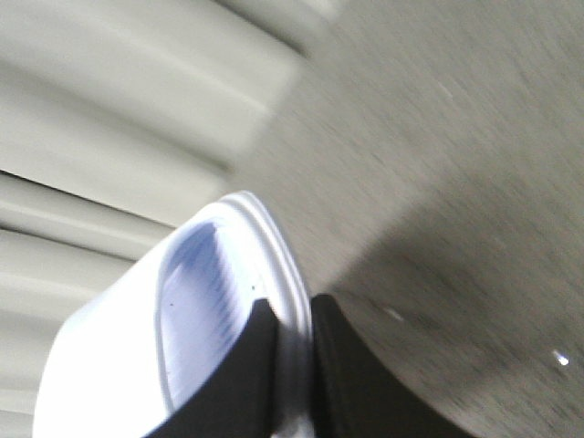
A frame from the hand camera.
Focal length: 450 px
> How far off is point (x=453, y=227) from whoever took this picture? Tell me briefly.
Roughly 26.4cm from the viewpoint.
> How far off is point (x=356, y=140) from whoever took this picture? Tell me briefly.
Roughly 36.8cm from the viewpoint.
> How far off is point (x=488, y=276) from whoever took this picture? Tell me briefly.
Roughly 23.6cm from the viewpoint.
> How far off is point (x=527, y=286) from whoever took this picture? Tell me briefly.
Roughly 21.9cm from the viewpoint.
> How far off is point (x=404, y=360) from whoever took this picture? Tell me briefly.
Roughly 26.0cm from the viewpoint.
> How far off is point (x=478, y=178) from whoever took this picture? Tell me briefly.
Roughly 26.1cm from the viewpoint.
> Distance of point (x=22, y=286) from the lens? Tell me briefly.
Around 56.5cm.
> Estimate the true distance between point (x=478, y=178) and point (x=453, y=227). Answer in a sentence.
The distance is about 3.2cm.
